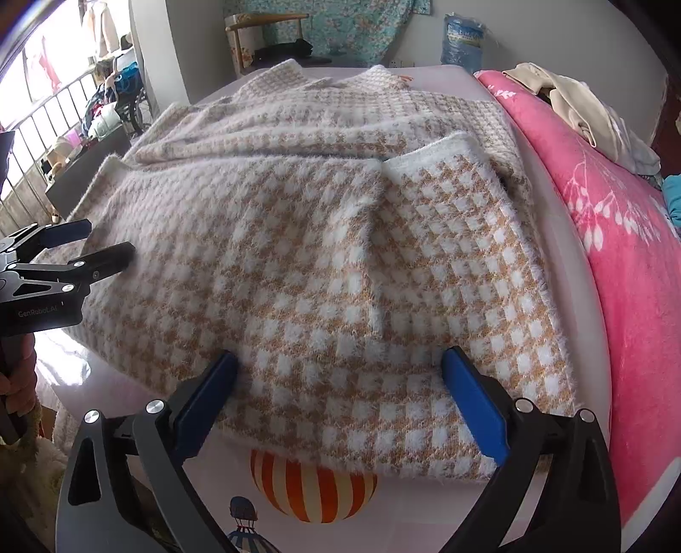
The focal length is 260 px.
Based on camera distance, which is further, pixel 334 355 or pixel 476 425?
pixel 334 355

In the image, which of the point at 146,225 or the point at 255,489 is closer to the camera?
the point at 255,489

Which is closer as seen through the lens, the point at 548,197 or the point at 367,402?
the point at 367,402

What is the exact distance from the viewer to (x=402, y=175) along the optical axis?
151mm

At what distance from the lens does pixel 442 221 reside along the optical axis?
0.455 feet

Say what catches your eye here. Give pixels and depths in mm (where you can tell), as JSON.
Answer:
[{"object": "sweater", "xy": [297, 255], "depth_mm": 127}, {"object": "pale sheet", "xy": [425, 511]}]

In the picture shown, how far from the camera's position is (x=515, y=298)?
109 millimetres

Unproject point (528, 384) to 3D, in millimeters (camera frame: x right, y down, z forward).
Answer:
(81, 44, 83)

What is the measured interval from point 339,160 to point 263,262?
3.20 inches

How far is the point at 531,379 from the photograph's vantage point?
84mm

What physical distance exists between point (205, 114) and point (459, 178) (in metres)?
0.289

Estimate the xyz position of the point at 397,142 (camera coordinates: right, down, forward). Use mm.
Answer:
(39, -90, 149)

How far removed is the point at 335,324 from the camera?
10.6cm

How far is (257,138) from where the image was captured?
0.165m

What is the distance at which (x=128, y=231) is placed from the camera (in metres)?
0.142

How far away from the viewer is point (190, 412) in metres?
0.066

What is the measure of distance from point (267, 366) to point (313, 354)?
2.0cm

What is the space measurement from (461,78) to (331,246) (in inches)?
20.03
